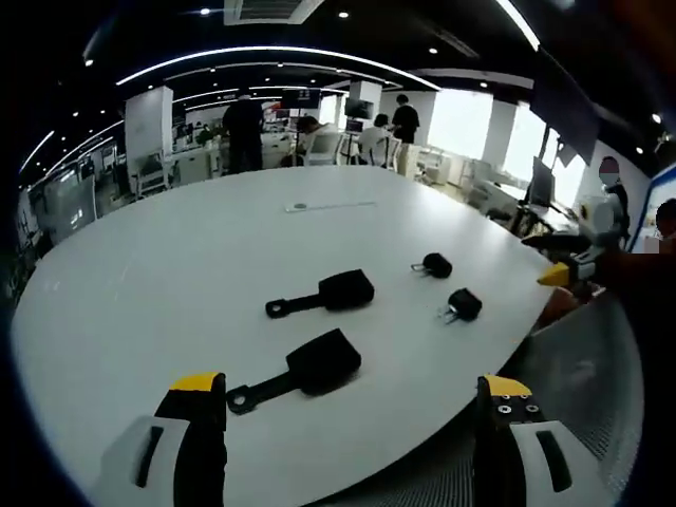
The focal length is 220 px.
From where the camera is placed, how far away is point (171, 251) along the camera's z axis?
41.4 cm

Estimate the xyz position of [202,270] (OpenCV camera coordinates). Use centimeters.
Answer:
(-28.6, 0.4, 37.3)

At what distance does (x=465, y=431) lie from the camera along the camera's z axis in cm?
18.9

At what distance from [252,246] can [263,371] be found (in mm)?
290

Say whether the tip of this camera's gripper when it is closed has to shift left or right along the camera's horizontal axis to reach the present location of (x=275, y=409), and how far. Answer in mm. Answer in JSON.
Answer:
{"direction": "left", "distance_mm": 85}

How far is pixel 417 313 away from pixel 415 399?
14.6 centimetres

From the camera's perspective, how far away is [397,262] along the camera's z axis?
44.6cm

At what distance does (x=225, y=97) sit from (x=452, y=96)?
5228 millimetres

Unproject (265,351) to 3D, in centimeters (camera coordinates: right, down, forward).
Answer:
(-10.7, 10.7, 26.3)

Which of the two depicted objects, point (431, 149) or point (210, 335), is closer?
point (210, 335)

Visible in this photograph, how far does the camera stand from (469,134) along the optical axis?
3.49m

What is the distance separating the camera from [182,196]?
0.71 meters

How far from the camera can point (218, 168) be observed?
7.895 ft

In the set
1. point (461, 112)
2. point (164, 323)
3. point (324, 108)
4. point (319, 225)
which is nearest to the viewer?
point (164, 323)

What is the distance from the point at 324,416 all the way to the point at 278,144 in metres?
3.15

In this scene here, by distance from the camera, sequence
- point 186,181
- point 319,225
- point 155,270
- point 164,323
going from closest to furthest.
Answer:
1. point 164,323
2. point 155,270
3. point 319,225
4. point 186,181

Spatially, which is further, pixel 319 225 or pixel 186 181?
pixel 186 181

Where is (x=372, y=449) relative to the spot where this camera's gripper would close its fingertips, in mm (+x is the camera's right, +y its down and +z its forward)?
(22, 129, 62)

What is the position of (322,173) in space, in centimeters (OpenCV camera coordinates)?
(-11.9, -44.3, 97.4)

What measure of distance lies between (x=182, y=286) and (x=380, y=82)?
6.09 metres

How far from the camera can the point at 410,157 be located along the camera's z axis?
10.978 feet

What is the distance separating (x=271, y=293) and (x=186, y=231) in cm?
37.3

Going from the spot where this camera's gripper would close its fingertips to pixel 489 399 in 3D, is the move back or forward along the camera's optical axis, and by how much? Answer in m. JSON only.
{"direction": "back", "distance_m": 0.046}

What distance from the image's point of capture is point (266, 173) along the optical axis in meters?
0.95

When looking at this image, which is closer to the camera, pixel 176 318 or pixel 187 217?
pixel 176 318

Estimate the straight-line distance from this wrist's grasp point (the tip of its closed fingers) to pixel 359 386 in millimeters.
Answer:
148

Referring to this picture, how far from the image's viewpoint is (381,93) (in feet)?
15.15
